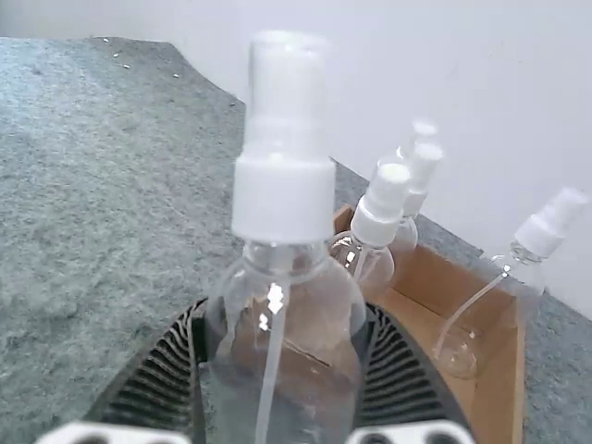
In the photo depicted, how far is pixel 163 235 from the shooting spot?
0.324 m

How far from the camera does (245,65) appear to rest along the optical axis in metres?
0.590

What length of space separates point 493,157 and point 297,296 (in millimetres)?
391

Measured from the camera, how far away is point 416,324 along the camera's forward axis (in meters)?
0.329

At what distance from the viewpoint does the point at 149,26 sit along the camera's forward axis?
0.692 metres

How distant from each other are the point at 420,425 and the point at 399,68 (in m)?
0.443

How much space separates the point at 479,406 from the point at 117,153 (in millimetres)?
365

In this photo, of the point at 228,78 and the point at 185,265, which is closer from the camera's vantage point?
the point at 185,265

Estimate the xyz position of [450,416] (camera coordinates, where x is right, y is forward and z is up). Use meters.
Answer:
(0.027, 0.077, -0.036)

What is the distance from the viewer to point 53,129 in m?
0.396

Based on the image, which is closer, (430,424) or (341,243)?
(430,424)

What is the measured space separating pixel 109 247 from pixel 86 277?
0.033m

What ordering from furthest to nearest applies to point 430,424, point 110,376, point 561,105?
1. point 561,105
2. point 110,376
3. point 430,424

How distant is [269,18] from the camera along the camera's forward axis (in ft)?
1.776

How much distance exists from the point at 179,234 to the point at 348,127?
276 mm

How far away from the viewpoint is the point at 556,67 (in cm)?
37.3

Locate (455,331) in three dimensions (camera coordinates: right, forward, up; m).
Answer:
(0.120, 0.333, -0.087)

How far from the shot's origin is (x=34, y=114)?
40.6 centimetres

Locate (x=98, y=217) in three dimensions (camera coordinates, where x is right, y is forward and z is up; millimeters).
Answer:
(-156, 317, 4)

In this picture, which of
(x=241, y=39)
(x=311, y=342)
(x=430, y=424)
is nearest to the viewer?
(x=430, y=424)

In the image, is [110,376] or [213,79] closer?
[110,376]

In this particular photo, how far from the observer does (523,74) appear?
39.0 centimetres

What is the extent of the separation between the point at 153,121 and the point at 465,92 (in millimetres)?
337
